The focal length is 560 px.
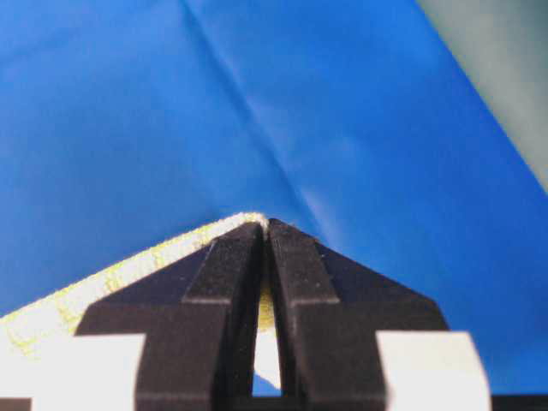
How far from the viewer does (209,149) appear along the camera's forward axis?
12.42 inches

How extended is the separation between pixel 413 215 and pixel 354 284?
0.703ft

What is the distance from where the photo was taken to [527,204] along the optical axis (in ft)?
0.984

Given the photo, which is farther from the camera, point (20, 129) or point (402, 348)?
point (20, 129)

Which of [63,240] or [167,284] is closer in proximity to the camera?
[167,284]

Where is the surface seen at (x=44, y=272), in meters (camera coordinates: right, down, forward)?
(-0.119, 0.031, 0.294)

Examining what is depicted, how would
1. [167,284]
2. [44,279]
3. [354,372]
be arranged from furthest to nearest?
[44,279] > [167,284] > [354,372]

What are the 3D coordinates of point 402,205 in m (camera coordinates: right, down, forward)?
(0.072, -0.005, 0.302)

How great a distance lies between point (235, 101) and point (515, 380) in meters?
0.211

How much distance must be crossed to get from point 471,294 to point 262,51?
0.602ft

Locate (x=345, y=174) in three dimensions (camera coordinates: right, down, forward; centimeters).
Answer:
(4.2, -2.2, 30.9)

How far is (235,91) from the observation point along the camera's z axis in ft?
1.075

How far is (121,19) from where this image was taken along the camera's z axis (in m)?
0.346

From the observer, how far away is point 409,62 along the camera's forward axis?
0.332 m

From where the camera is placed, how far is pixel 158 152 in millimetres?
316

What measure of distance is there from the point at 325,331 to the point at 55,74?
30.8cm

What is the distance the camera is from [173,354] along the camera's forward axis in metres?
0.073

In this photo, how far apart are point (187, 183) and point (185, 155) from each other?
0.017m

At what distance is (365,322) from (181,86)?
273 millimetres

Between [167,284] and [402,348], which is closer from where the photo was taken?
[402,348]

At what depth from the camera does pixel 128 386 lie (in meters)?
0.068

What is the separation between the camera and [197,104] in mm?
325

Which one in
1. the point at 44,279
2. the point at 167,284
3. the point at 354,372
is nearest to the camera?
the point at 354,372
